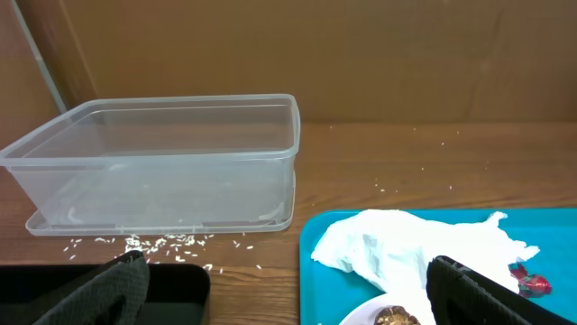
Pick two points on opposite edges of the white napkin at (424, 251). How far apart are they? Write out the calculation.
Actual size ≈ 20.8 cm
Edges: (314, 251), (538, 251)
Apparent size = 538 - 314 = 224 px
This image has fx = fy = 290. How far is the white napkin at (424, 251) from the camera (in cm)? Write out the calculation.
Distance = focal length · actual size / apparent size = 290 · 20.8 / 224 = 26.9 cm
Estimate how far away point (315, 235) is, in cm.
32.0
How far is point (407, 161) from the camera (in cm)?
46.9
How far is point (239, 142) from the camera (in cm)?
46.4
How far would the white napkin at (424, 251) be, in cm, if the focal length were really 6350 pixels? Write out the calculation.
Distance = focal length · actual size / apparent size = 6350 · 20.8 / 224 = 589.6 cm
